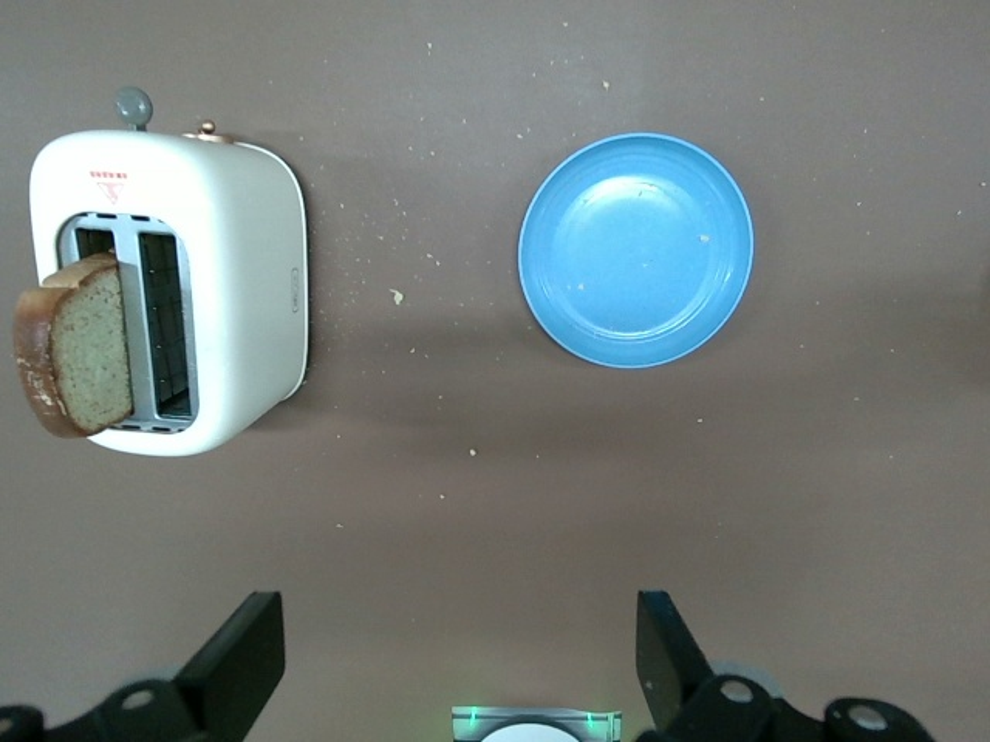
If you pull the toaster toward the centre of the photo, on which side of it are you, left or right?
right
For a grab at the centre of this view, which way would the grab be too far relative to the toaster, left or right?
right
